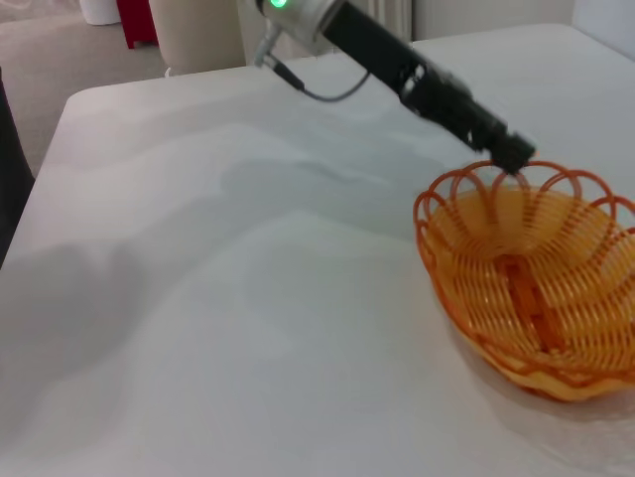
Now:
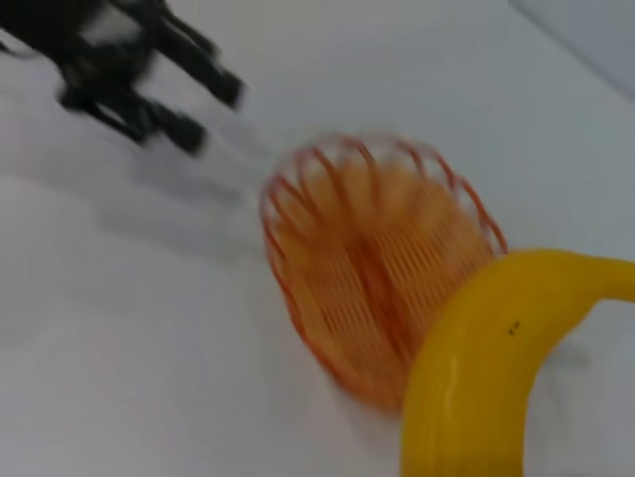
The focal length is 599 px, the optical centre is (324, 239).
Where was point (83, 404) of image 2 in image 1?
[233, 359]
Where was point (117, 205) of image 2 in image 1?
[274, 215]
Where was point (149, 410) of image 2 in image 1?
[289, 368]
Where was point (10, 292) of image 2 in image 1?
[181, 273]
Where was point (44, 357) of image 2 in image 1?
[203, 320]
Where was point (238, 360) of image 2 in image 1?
[373, 337]
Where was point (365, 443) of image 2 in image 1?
[499, 417]
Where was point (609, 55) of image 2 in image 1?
out of view
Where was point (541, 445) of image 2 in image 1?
out of view
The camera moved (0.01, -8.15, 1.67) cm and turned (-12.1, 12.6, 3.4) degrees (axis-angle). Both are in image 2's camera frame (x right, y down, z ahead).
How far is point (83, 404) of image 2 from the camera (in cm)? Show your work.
Match in image 1: (233, 359)
Lens distortion: small
Corrected for the turn = (233, 359) rotated by (12.1, -12.6, -3.4) degrees = (98, 243)
Disparity in y = 243 − 404 = -161 px
Pixels from centre = 243 − 239 = 4 px
Depth = (focal length × move down − pixels from centre × move ahead) / disparity = (599 × (-8.15) − 4 × 1.67) / (-161) = (-4881.85 − 6.68) / (-161) = -4888.53 / (-161) = 30.4 cm
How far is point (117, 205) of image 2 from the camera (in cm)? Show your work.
Match in image 1: (274, 215)
Lens distortion: small
Corrected for the turn = (274, 215) rotated by (12.1, -12.6, -3.4) degrees = (127, 88)
Disparity in y = 88 − 205 = -117 px
Pixels from centre = 88 − 239 = -151 px
Depth = (focal length × move down − pixels from centre × move ahead) / disparity = (599 × (-8.15) − (-151) × 1.67) / (-117) = (-4881.85 − (-252.17)) / (-117) = -4629.68 / (-117) = 39.6 cm
